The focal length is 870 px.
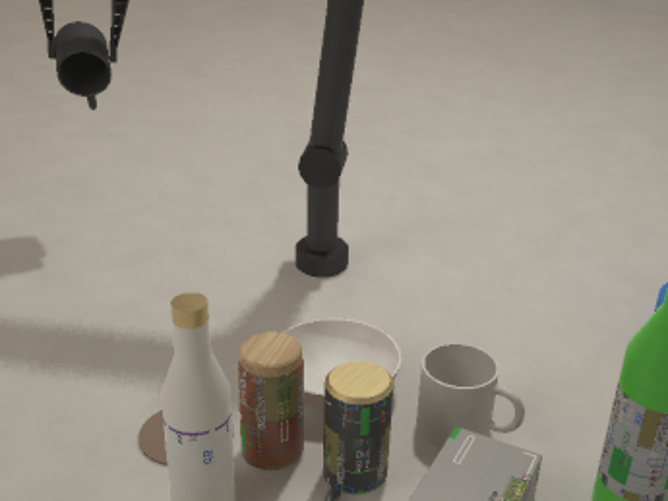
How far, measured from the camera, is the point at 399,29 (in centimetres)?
244.1

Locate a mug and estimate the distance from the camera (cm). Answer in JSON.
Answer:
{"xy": [82, 66], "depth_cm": 122.1}

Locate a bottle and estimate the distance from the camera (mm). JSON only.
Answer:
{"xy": [198, 420], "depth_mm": 765}

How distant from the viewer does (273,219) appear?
1393mm

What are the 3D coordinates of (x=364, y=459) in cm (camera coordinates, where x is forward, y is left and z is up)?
(83.7, -3.0, -20.2)

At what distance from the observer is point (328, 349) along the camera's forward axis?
3.466 feet

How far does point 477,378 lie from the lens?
0.962 m

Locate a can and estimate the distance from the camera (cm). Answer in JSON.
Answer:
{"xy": [357, 426], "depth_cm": 81.7}

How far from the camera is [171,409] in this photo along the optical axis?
2.512 feet

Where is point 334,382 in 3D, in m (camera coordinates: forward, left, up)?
(0.826, 0.000, -0.125)

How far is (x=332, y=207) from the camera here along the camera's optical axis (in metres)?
1.203

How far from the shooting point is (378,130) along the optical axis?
175.3 cm

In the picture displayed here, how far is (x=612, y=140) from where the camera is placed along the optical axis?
175.5cm

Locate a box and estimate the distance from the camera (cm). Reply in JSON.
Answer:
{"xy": [471, 488], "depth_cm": 79.2}
